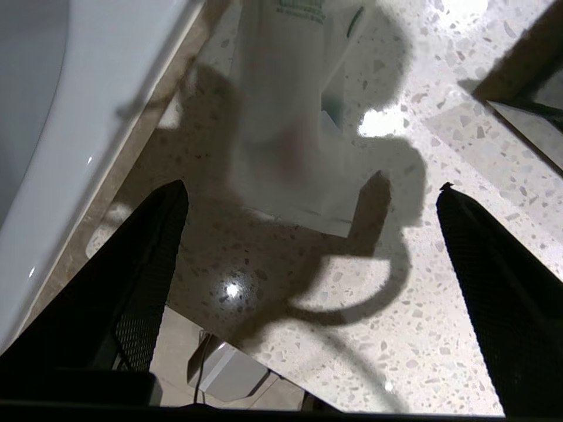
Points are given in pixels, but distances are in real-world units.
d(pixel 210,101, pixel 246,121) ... 0.019 meters
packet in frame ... yes
